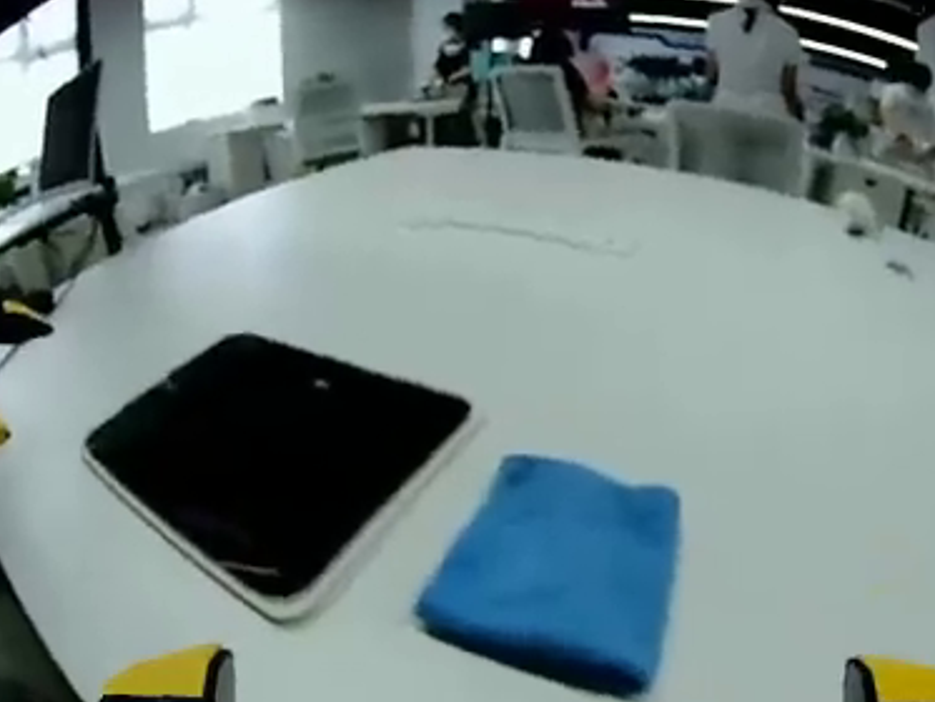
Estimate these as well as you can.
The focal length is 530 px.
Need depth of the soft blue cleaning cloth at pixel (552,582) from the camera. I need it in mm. 194 millimeters
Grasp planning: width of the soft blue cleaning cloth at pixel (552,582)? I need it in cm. 8.7 centimeters
